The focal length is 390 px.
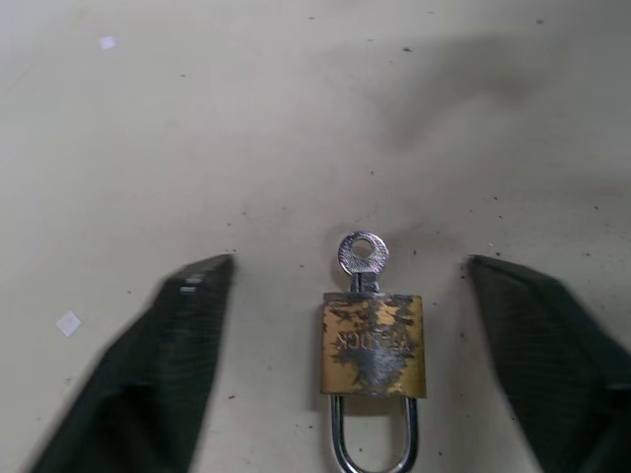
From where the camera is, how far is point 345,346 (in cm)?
8.7

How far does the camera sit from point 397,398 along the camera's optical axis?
89mm

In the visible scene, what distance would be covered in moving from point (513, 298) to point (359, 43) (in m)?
0.096

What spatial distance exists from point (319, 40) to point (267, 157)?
0.047 meters

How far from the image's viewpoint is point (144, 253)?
111 mm

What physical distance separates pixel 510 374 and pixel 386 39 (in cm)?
10.8

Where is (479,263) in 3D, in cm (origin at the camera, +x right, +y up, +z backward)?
(4.1, -0.6, -9.8)

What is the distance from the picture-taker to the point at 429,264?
0.104 meters

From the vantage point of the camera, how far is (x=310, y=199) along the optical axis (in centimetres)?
11.3

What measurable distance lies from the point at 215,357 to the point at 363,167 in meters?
0.067

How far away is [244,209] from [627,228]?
105 millimetres

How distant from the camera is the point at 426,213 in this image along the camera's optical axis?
109mm

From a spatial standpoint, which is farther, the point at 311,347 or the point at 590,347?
the point at 311,347

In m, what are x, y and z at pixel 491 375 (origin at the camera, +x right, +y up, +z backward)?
(0.042, -0.033, -0.092)

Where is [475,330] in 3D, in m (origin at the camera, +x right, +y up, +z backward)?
(0.040, -0.023, -0.097)

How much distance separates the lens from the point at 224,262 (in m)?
0.105

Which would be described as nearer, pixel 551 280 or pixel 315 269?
pixel 551 280

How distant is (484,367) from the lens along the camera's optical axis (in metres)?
0.093

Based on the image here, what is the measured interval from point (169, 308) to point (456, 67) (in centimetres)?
11.1

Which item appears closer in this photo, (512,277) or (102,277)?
(512,277)

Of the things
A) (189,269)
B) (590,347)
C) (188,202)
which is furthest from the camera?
(188,202)

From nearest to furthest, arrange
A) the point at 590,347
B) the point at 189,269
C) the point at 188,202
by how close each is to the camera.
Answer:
the point at 590,347
the point at 189,269
the point at 188,202

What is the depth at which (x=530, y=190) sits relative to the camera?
10.8cm
